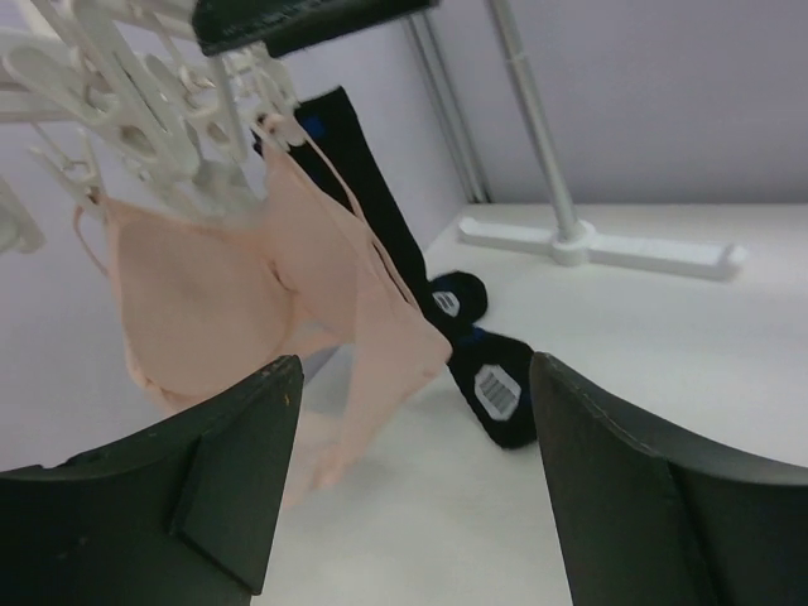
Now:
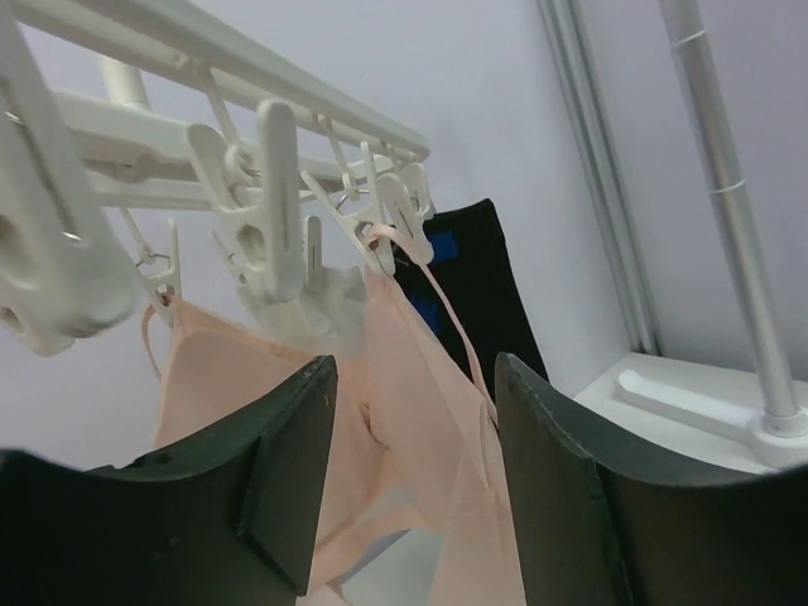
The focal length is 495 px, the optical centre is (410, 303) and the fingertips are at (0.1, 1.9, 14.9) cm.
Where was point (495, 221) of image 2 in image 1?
[348, 104]
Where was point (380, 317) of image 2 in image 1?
[282, 187]
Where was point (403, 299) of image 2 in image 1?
[298, 167]
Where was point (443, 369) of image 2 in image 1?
[336, 213]
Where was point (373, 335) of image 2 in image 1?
[277, 202]
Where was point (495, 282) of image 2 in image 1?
[356, 153]
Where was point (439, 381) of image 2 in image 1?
[335, 222]
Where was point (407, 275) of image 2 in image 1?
[296, 151]
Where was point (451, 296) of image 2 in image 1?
[333, 161]
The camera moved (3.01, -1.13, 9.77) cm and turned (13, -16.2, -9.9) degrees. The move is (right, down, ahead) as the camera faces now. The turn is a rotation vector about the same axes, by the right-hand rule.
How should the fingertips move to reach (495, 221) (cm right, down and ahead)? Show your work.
Match in image 1: (348, 104)
Lens distortion: small
Without the rotation = (348, 104) rotated by (-13, 16.2, 9.9) degrees = (513, 229)
Shift in x = 513 - 495 = 18 px
Pixels from centre = 513 - 410 = 103 px
Depth = (focal length × move right - pixels from centre × move ahead) / shift = (495 × 3.01 - 103 × 9.77) / 18 = (1489.95 - 1006.31) / 18 = 483.64 / 18 = 26.9 cm
Right of the camera = (x - centre x) × depth / focal length = (495 - 410) × 26.9 / 495 = 4.6 cm
Down from the camera = (y - centre y) × depth / focal length = (221 - 303) × 26.9 / 495 = -4.5 cm
Offset = (right, down, depth) - fingertips = (4.6, -4.5, 26.9) - (0.1, 1.9, 14.9) = (4.5, -6.4, 12.0) cm
Would the fingertips close on that exact spot? no
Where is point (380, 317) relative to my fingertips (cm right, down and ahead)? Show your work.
Match in image 1: (282, 187)
Lens distortion: small
Without the rotation = (282, 187) rotated by (-13, 16.2, 9.9) degrees = (437, 296)
Shift in x = 437 - 380 = 57 px
Pixels from centre = 437 - 410 = 27 px
Depth = (focal length × move right - pixels from centre × move ahead) / shift = (495 × 3.01 - 27 × 9.77) / 57 = (1489.95 - 263.79) / 57 = 1226.16 / 57 = 21.5 cm
Right of the camera = (x - centre x) × depth / focal length = (380 - 410) × 21.5 / 495 = -1.3 cm
Down from the camera = (y - centre y) × depth / focal length = (317 - 303) × 21.5 / 495 = 0.6 cm
Offset = (right, down, depth) - fingertips = (-1.3, 0.6, 21.5) - (0.1, 1.9, 14.9) = (-1.4, -1.3, 6.6) cm
Would the fingertips close on that exact spot? no
